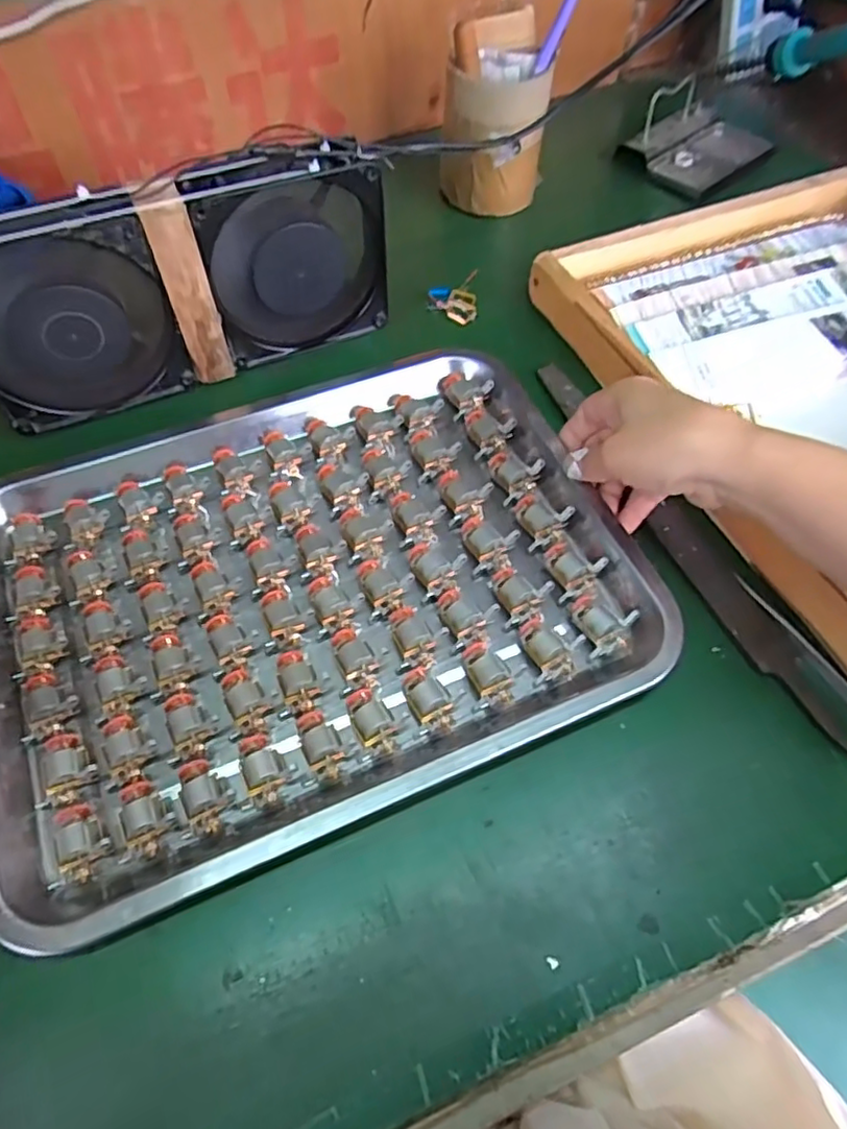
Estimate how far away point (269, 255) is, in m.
0.413
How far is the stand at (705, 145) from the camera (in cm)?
59.8
